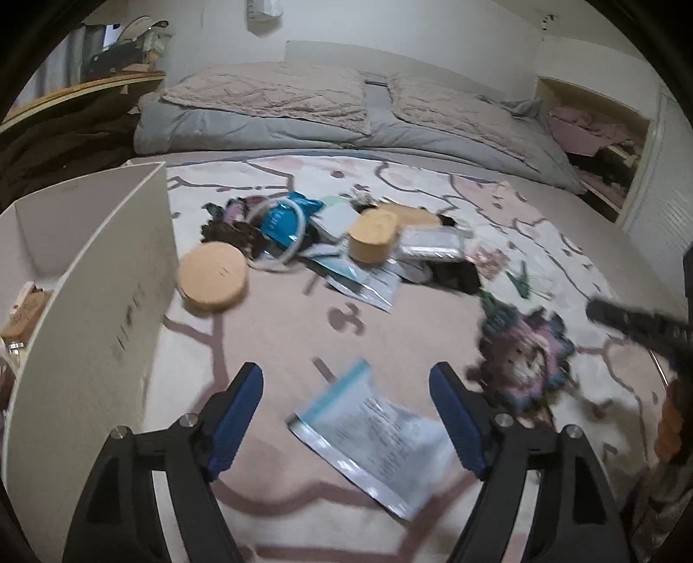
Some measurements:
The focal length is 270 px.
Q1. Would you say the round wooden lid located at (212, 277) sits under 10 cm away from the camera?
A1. no

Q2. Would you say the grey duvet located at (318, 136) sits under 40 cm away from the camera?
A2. no

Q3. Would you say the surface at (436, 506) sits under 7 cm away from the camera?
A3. no

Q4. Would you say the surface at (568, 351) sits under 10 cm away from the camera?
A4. no

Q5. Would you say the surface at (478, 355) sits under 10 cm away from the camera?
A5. no

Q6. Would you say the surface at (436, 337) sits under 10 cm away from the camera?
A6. no

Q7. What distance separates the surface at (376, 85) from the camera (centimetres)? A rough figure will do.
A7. 85 cm

